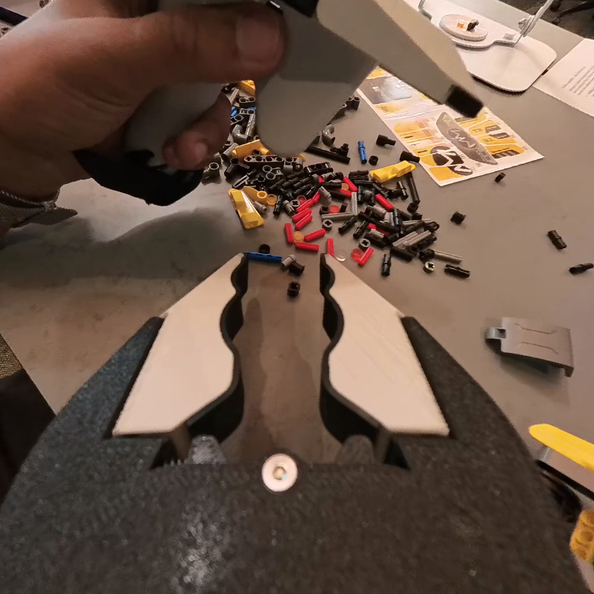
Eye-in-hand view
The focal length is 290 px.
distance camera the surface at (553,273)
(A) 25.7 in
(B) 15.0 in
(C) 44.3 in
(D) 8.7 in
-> (D) 8.7 in
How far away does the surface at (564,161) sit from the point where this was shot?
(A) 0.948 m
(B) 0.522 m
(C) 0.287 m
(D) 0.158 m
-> (C) 0.287 m
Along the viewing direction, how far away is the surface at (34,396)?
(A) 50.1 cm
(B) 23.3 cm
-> (B) 23.3 cm
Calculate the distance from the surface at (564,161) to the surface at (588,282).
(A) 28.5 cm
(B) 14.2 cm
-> (B) 14.2 cm
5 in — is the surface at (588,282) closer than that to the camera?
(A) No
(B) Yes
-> (A) No
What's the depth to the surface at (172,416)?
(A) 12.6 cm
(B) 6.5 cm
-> (B) 6.5 cm
